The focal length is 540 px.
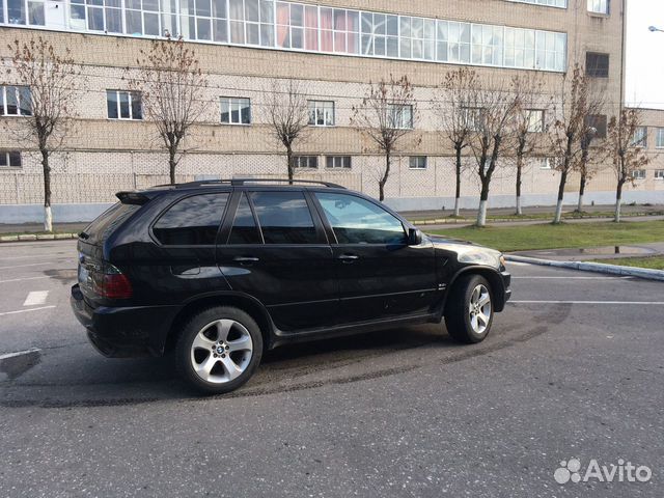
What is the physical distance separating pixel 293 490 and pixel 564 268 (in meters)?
10.6

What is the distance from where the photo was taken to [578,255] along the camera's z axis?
537 inches

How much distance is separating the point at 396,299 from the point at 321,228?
1.07 metres

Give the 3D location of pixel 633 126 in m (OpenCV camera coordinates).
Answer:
(14.22, -5.80, 25.45)

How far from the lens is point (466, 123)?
80.4 feet

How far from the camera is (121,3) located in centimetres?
2800

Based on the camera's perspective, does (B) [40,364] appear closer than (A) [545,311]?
Yes

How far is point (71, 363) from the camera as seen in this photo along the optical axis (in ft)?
17.4

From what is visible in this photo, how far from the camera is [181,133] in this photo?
2455 centimetres

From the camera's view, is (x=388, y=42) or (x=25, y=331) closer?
(x=25, y=331)

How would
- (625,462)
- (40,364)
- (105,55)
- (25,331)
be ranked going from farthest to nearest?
(105,55) → (25,331) → (40,364) → (625,462)

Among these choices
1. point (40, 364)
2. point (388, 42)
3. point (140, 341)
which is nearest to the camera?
point (140, 341)

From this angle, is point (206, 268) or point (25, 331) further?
point (25, 331)

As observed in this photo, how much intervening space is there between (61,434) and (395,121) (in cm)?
2953

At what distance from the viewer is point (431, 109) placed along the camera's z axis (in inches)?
1388

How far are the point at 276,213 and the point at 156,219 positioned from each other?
1.04 meters

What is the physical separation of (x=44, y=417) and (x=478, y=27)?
38.4 m

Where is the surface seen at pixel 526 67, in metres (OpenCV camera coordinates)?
(13.78, -12.83, 38.22)

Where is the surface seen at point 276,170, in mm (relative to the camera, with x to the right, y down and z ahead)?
(-3262, -4603, 31703)

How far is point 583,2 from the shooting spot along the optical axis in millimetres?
39875

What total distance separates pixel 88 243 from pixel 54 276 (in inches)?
287

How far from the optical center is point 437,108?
35.2m

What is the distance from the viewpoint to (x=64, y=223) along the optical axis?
27.5 metres
